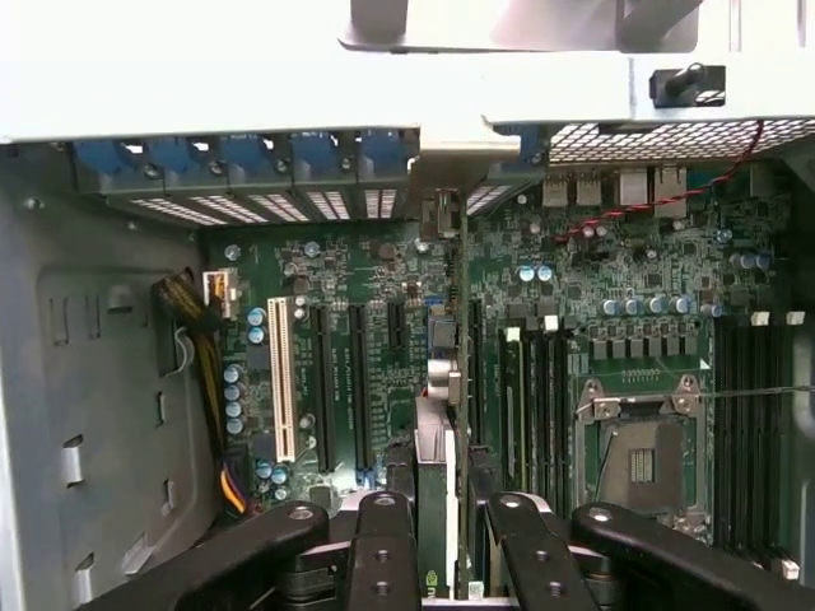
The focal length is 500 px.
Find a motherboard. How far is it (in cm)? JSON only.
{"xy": [609, 323], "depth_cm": 27.9}
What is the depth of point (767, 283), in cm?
28.3
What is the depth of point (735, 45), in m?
0.292
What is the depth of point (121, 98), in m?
0.114
